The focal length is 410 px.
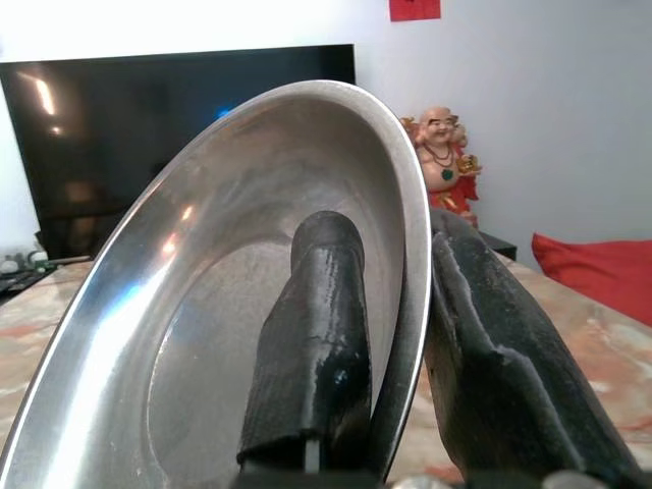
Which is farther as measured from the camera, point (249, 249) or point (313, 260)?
point (249, 249)

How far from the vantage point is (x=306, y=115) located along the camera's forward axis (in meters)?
0.147

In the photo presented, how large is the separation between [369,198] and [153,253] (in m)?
0.134

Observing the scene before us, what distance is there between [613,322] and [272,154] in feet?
1.595

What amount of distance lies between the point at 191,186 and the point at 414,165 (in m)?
0.139

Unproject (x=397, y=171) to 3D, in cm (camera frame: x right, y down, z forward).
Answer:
(1.6, -1.6, 9.3)

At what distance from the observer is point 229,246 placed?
0.617 ft

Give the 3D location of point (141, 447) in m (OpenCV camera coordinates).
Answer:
(-0.072, 0.081, 0.159)

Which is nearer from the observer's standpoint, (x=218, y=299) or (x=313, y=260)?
(x=313, y=260)

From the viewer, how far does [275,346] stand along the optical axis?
0.201 feet

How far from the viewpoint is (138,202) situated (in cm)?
20.6

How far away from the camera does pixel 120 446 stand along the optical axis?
16.6 cm

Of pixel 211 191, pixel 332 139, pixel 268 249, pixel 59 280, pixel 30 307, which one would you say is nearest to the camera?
pixel 332 139

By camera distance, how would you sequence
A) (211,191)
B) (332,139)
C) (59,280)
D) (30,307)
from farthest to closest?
(59,280) → (30,307) → (211,191) → (332,139)

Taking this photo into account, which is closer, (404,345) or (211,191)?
(404,345)

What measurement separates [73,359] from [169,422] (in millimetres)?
69

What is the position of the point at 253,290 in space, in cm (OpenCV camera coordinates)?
(-2.9, 2.0, 16.2)

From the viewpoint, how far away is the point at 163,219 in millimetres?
207

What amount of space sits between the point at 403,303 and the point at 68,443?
17.6cm

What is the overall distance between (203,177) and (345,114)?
0.320 feet

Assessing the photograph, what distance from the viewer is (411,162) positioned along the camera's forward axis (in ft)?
0.304

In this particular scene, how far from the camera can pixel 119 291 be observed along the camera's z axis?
0.205 metres

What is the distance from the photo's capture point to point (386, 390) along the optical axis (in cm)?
6.6
